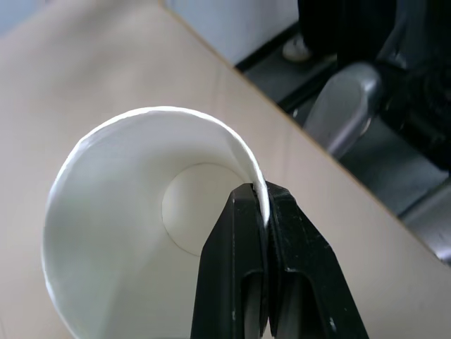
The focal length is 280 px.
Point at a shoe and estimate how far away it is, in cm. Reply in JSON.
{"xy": [294, 51], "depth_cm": 98.5}
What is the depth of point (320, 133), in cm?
44.2
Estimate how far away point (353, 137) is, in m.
0.42
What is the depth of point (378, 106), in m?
0.39
